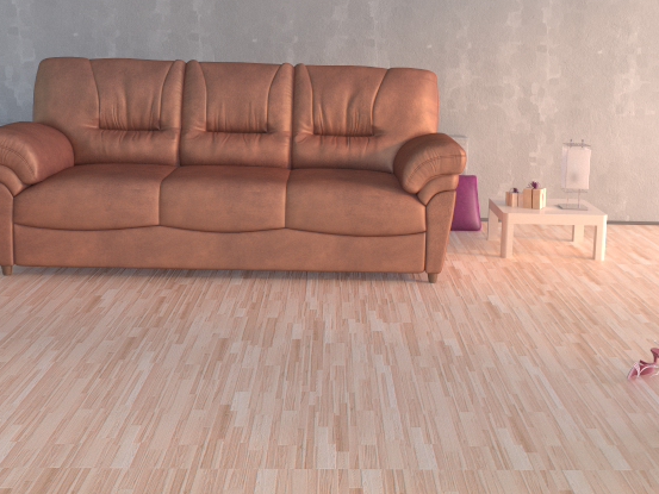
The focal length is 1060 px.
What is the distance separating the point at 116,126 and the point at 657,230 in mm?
3266

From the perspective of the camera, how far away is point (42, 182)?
4.80m

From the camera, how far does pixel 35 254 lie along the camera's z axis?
4814mm

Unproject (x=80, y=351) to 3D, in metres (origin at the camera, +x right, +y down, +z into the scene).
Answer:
(-0.86, 0.36, 3.75)

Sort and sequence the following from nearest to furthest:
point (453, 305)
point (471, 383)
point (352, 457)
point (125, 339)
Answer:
point (352, 457) < point (471, 383) < point (125, 339) < point (453, 305)

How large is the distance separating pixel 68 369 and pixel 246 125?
215 cm

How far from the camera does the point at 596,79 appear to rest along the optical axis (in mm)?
6380

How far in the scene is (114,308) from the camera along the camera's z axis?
4.33 metres

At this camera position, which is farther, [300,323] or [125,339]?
[300,323]

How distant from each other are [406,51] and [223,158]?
5.33 ft

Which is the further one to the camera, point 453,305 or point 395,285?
point 395,285

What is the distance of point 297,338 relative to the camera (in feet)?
13.0

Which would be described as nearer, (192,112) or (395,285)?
(395,285)

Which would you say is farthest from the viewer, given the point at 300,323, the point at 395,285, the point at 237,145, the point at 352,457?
the point at 237,145

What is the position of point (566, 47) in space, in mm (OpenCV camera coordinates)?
(1448, -1223, 6340)

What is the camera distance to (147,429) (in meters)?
3.04

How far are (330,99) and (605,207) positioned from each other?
2.14 meters

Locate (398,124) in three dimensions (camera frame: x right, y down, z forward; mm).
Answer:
(354, -630, 5390)

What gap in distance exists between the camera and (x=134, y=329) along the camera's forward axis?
13.3ft

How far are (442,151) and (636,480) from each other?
2.27 m

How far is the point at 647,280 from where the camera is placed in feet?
16.4

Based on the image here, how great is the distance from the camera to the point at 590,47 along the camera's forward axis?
6341mm

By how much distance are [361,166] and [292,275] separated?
0.73m
